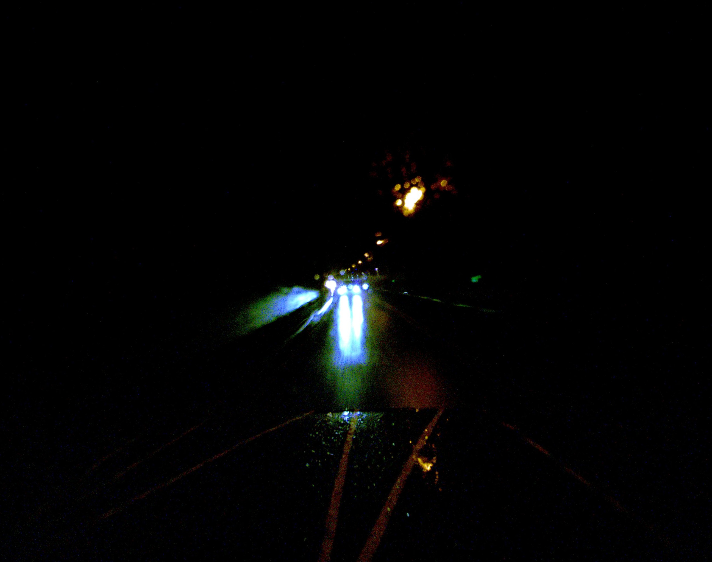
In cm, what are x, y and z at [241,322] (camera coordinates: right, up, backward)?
(-313, -103, -677)

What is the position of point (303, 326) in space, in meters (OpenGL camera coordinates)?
(-1.92, -1.52, -8.94)

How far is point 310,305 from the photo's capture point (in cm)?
1655

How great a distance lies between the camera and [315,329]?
901 cm

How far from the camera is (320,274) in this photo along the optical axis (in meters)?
27.4

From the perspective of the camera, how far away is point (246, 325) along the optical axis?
701 cm

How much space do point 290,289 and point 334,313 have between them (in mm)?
2595

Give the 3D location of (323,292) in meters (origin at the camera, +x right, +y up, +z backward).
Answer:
(-3.82, -0.97, -28.08)

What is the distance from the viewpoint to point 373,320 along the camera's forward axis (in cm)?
1031

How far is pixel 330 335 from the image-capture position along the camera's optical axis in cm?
791

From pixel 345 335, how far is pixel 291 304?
534cm

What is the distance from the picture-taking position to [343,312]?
13457 mm

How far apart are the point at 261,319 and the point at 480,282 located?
12.1 m

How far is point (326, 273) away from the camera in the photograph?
36.1 meters

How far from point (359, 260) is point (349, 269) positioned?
27505 millimetres

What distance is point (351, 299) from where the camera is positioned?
1128 inches

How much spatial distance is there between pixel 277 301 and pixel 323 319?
2272 millimetres
